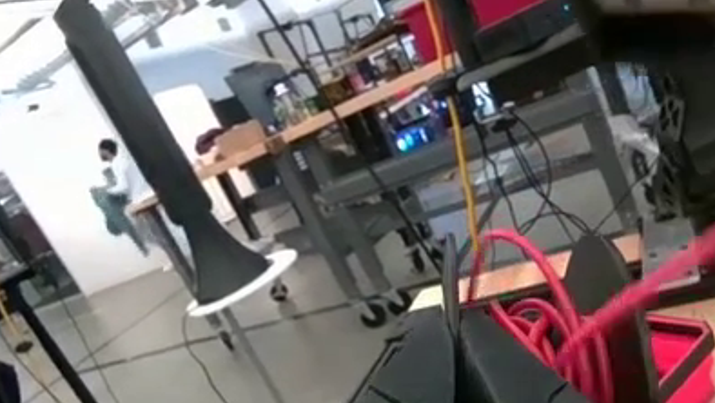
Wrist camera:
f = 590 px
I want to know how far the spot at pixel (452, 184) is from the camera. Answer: Estimated at 2.68m.
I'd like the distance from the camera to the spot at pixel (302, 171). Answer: Roughly 2.68m from the viewpoint.
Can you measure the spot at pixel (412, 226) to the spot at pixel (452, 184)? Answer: About 0.31m, straight-line.
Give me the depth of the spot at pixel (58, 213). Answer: Looks like 5.27m.
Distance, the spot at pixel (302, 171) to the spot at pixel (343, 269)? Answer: About 0.49m.
